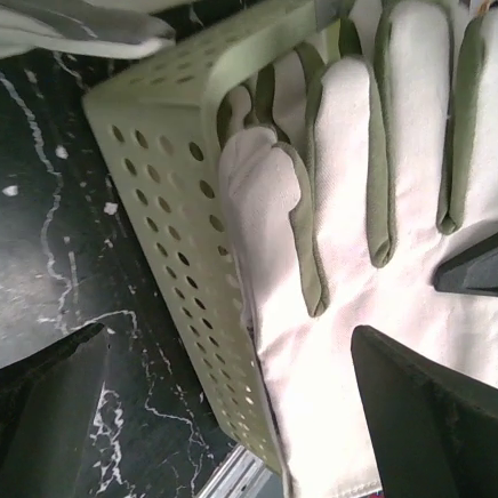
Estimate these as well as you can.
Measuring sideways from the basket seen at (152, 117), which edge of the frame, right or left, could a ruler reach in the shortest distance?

left

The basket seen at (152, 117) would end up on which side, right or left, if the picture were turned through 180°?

right

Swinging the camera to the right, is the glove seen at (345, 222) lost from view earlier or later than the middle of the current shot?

later

